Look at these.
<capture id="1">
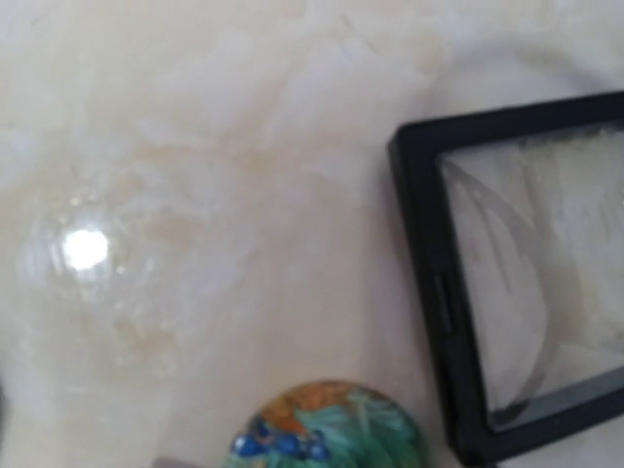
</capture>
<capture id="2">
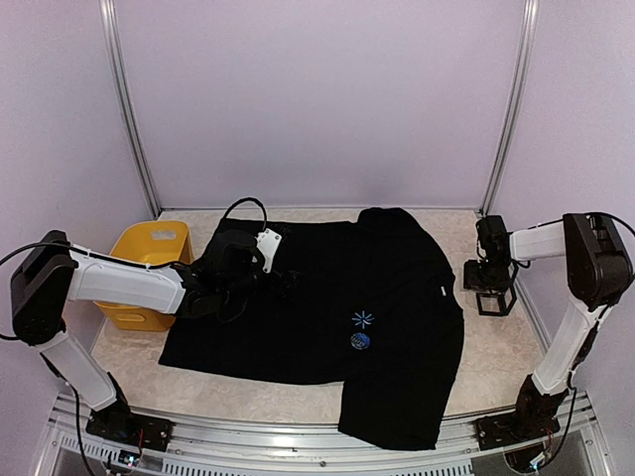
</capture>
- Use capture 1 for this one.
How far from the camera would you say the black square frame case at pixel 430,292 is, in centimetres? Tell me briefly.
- Looks like 10 cm.
